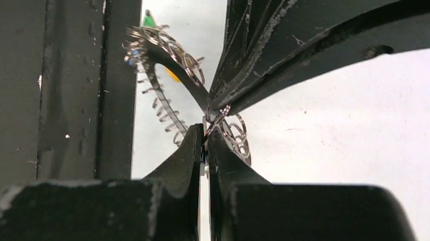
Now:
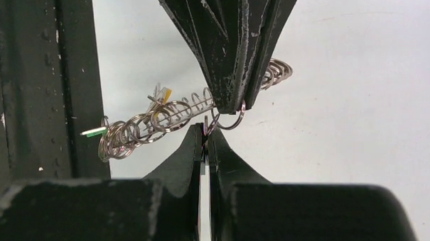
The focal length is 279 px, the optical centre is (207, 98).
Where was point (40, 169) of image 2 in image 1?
[67, 136]
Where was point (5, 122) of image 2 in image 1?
[41, 85]
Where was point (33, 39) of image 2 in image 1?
[81, 6]
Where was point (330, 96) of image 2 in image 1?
[364, 115]
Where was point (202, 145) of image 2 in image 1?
on the gripper
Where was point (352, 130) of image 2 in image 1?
[380, 154]
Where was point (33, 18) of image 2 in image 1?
out of view
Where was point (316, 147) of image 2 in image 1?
[340, 164]
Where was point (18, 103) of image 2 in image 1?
[56, 68]
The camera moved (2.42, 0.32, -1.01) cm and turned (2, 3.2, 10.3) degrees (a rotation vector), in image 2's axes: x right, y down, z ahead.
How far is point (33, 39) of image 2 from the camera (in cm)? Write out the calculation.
Match in image 1: (81, 6)
Lens distortion: small
Corrected for the turn = (81, 6) rotated by (-2, -3.2, -10.3) degrees = (49, 40)
Parallax in x = 49 - 33 = 16 px
Pixels from centre = 49 - 207 = -158 px
Depth = (focal length · move right - pixels from centre · move ahead) / parallax = (279 · 2.42 - (-158) · (-1.01)) / 16 = (675.18 - 159.58) / 16 = 515.6 / 16 = 32.2 cm
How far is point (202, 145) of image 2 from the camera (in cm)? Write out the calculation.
Match in image 1: it moves with the camera, so can't triangulate
Depth ≈ 11.0 cm
